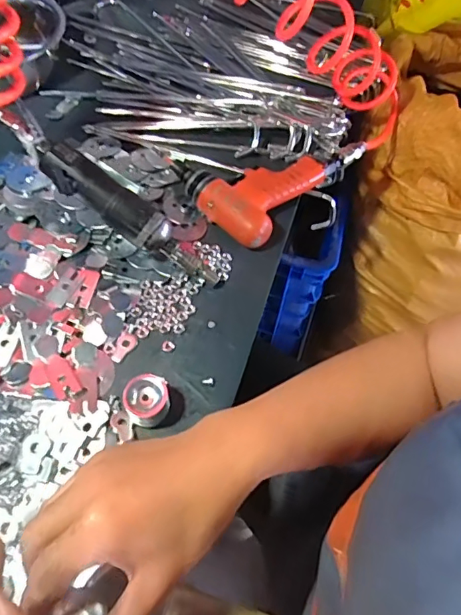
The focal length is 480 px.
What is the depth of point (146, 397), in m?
0.382
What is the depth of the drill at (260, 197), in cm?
54.7
